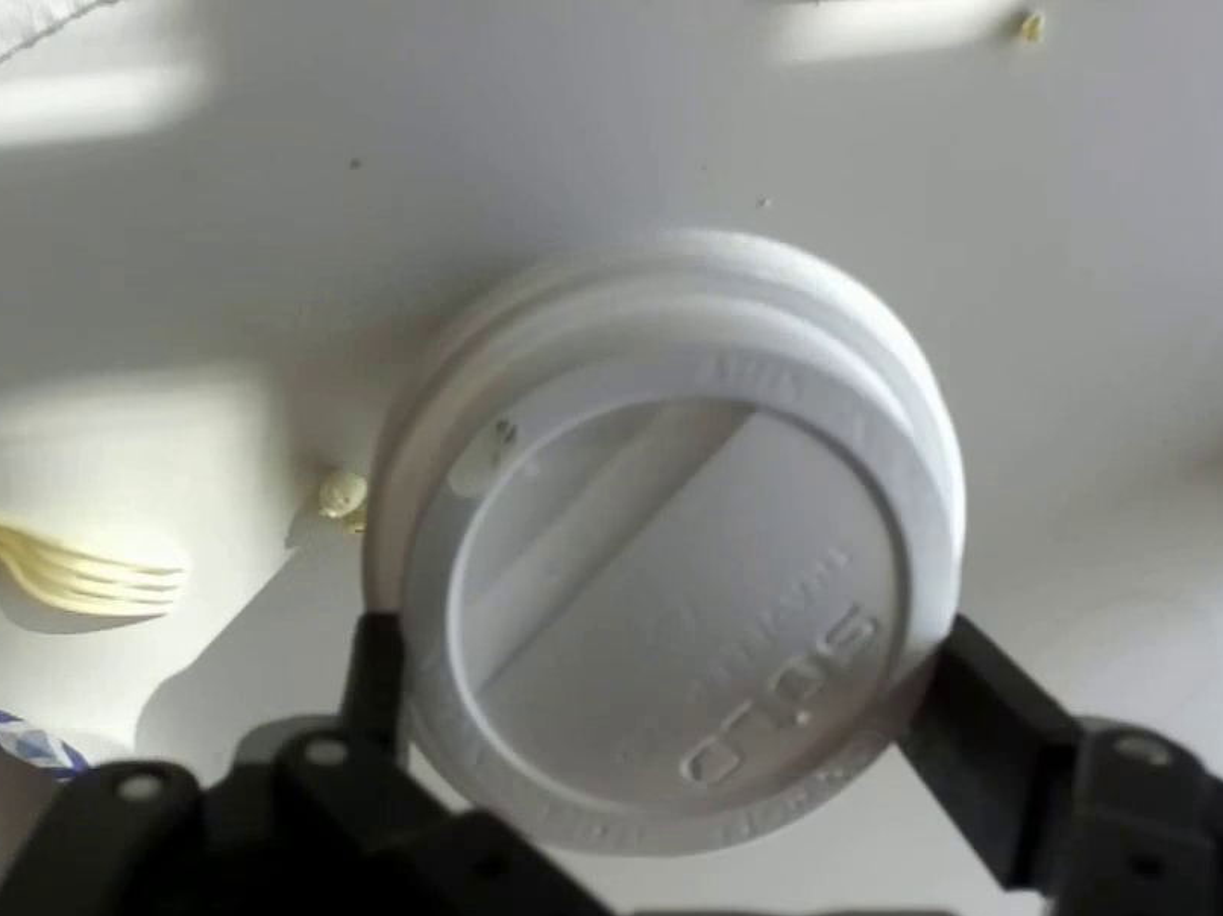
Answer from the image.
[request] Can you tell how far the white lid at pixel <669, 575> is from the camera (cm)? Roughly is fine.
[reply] I'd estimate 15 centimetres.
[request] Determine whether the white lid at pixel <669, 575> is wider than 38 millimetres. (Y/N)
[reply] Y.
